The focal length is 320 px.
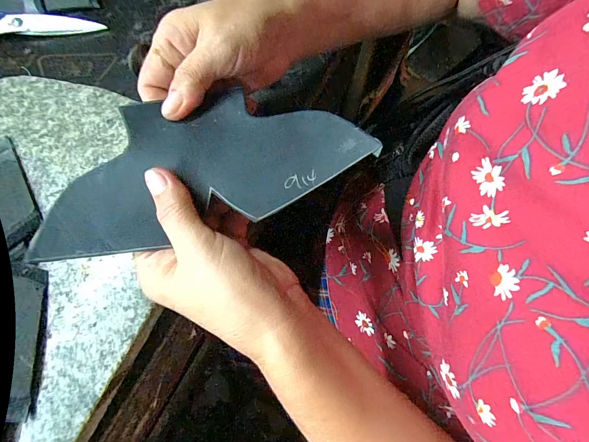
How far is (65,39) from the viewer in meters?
0.33

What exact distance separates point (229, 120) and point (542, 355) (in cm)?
20.7

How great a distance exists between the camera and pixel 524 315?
0.514 ft

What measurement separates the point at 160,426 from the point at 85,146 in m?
0.49

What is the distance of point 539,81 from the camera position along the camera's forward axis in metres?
0.17

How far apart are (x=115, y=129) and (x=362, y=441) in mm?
289

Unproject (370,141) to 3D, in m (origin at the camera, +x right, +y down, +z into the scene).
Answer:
(0.044, -0.046, 0.183)

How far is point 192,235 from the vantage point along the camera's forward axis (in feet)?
0.55

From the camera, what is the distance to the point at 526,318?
15.5 centimetres

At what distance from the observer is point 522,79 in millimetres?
181

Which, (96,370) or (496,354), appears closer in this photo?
(496,354)

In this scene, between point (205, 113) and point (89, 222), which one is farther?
point (205, 113)

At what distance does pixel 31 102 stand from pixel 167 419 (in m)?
0.51

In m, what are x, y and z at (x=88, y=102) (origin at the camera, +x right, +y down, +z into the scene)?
(-0.179, -0.103, 0.277)

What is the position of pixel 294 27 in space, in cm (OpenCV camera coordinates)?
(0.0, -13.6, 22.3)

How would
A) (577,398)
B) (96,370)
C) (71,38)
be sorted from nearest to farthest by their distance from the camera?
(577,398) → (96,370) → (71,38)

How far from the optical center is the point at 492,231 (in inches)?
7.30

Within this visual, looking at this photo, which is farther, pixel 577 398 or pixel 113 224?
pixel 113 224

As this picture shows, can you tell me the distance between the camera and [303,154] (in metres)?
0.19

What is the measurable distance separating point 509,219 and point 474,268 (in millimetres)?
33

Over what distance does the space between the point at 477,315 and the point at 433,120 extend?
0.697 feet

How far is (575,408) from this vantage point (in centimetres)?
12.8

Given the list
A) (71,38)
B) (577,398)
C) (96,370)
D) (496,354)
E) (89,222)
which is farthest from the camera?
(71,38)
